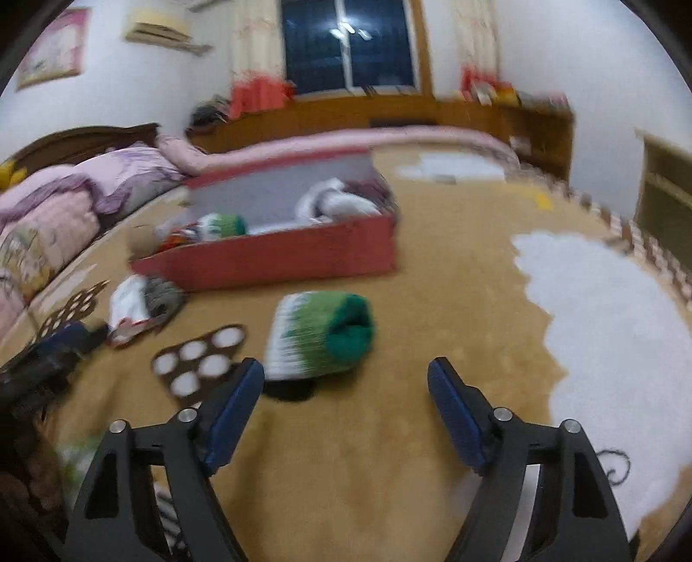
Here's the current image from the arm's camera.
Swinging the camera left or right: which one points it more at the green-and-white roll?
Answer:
Left
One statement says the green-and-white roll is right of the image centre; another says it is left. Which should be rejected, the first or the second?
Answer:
The first
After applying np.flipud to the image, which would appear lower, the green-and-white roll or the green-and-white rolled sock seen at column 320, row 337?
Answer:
The green-and-white roll
